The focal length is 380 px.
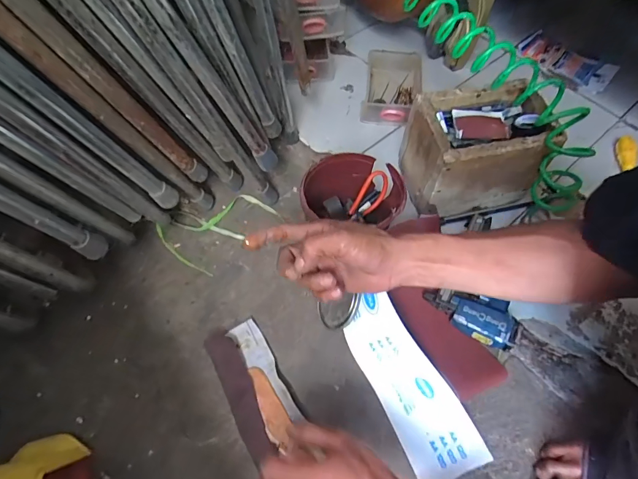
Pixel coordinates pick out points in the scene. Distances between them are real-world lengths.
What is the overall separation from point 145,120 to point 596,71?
39.09 inches

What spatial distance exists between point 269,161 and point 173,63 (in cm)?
21.5

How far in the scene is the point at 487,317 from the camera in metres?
0.547

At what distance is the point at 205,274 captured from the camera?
626 millimetres

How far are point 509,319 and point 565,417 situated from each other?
0.520 feet

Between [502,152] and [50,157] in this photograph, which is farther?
[502,152]

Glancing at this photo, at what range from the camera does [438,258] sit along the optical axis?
15.35 inches

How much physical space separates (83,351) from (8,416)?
11.1 centimetres

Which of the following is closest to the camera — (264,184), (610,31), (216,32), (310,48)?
(216,32)

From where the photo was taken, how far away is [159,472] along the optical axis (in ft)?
1.617

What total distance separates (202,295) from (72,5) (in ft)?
1.320

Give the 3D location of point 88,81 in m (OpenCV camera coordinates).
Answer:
(-0.243, -0.167, 0.405)

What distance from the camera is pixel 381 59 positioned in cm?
83.5

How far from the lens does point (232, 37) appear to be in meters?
0.480

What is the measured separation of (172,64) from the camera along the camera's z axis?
0.438 meters

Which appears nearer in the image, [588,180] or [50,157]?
[50,157]

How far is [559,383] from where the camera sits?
54.8cm

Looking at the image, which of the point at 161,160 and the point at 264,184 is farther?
the point at 264,184

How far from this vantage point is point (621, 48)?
2.924ft

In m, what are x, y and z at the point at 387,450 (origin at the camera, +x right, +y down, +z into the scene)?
(0.094, 0.289, 0.512)

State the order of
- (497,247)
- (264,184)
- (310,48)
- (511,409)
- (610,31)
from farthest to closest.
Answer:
(610,31) → (310,48) → (264,184) → (511,409) → (497,247)

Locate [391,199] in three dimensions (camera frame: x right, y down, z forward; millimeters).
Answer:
(116, -63, 594)

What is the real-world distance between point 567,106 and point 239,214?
776 millimetres
